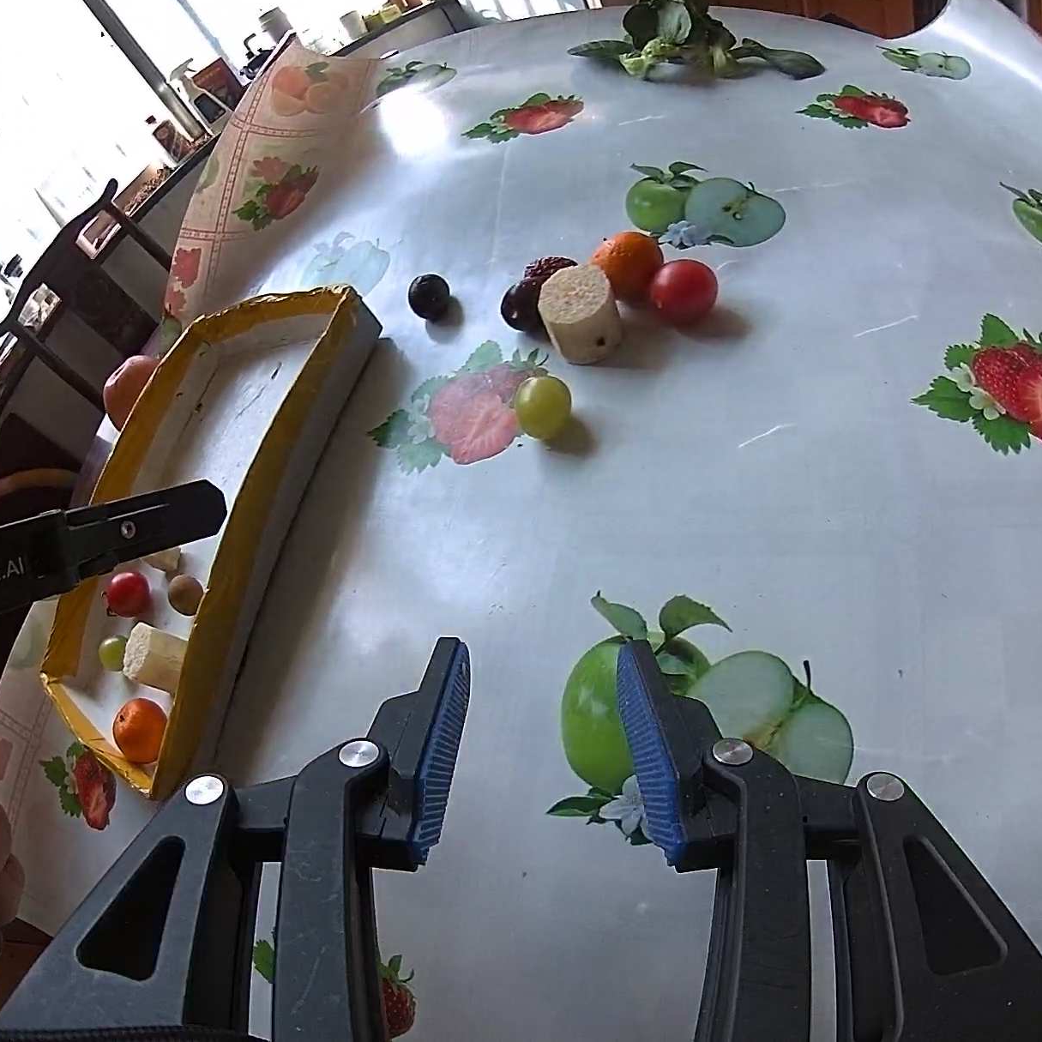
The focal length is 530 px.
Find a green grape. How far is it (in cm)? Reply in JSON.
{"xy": [543, 406], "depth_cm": 20.9}
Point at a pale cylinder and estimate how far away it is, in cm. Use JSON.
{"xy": [580, 314], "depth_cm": 21.5}
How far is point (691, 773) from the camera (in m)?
0.074
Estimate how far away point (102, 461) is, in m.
0.493
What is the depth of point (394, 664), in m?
0.196
